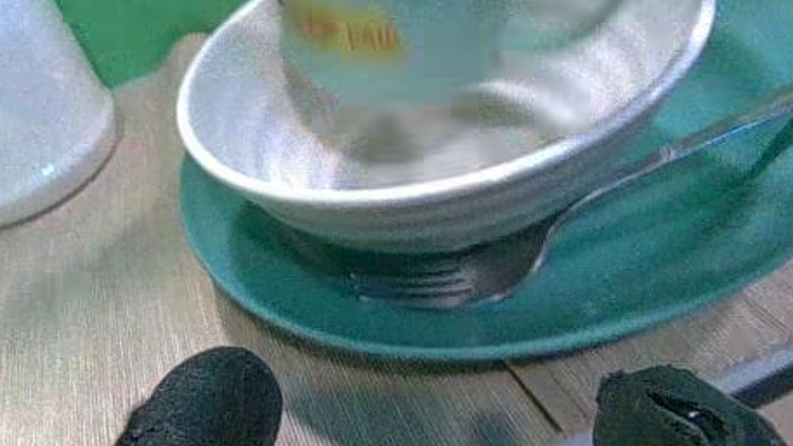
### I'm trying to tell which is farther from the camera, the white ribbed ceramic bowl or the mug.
The white ribbed ceramic bowl

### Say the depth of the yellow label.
Roughly 20.0 cm

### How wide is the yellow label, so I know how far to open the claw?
Roughly 1.4 cm

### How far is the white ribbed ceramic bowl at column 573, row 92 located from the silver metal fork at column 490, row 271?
Roughly 7.1 cm

